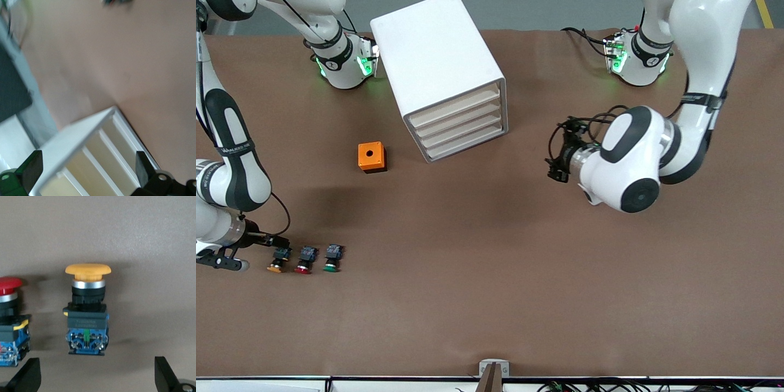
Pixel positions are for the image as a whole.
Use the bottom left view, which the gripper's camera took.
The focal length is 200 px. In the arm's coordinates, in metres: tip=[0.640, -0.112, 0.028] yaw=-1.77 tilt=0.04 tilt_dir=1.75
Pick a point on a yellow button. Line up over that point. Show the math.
Yellow button: at (87, 311)
Where the gripper would land: (98, 354)
Error right in the image: about -0.008 m
Error up in the image: about 0.039 m
Image right, in the arm's axes = (cos(yaw), sin(yaw)) = (cos(-1.77), sin(-1.77)) = (-0.198, -0.980)
Image up, in the arm's axes = (-sin(yaw), cos(yaw)) = (0.980, -0.198)
Move = error right * image right + error up * image up = -0.008 * (-0.198, -0.980) + 0.039 * (0.980, -0.198) = (0.040, 0.000) m
New position = tip + move = (0.640, -0.112) + (0.040, 0.000) = (0.680, -0.112) m
Length of the move = sqrt(0.040^2 + 0.000^2) = 0.040 m
Lined up before the move (within 0.02 m)? 0.040 >= 0.02, so no
